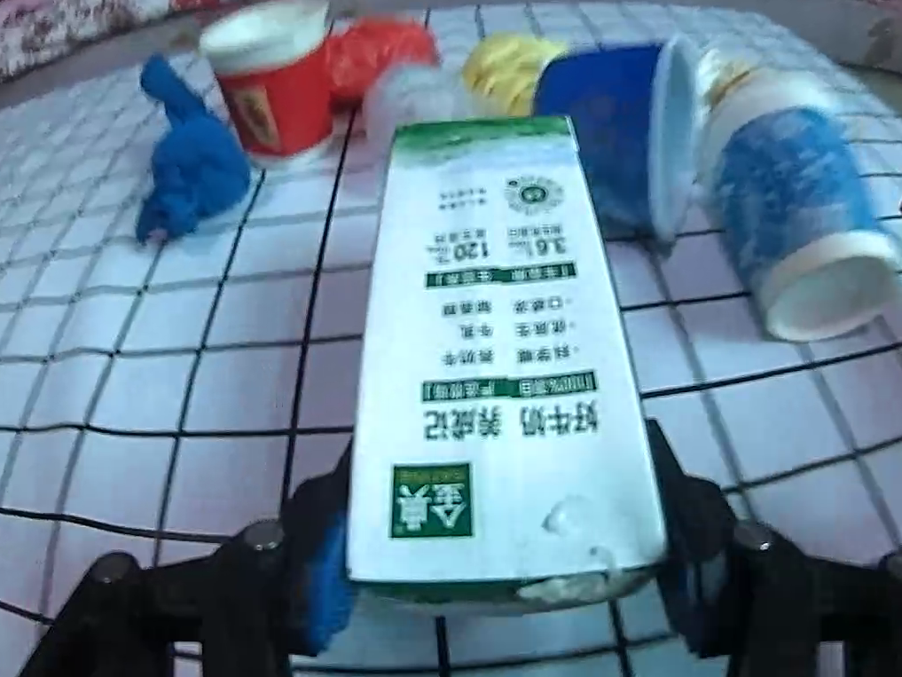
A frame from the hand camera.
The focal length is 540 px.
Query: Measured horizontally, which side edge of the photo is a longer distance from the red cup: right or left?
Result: right
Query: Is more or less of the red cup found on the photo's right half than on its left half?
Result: less
